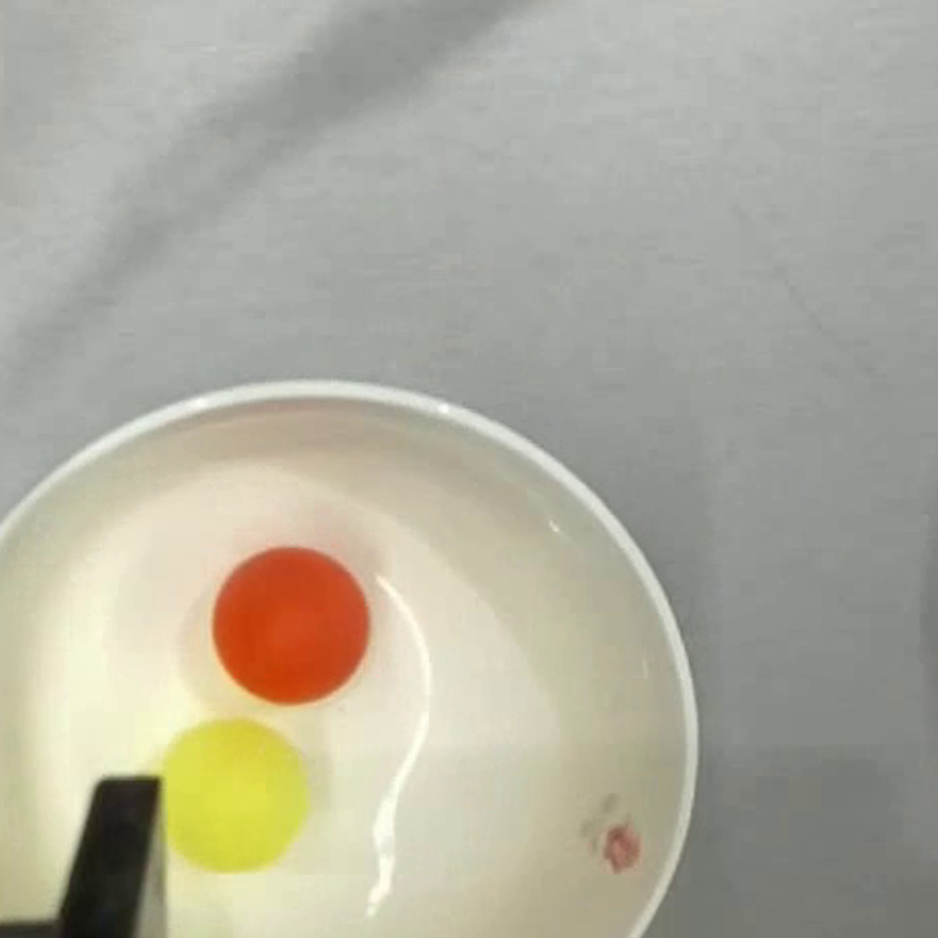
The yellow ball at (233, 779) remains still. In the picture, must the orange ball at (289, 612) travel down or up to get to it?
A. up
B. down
B.
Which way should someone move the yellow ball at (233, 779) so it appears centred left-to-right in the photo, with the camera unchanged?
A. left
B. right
B.
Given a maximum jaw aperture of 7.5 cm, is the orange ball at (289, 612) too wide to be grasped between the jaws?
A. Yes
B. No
B.
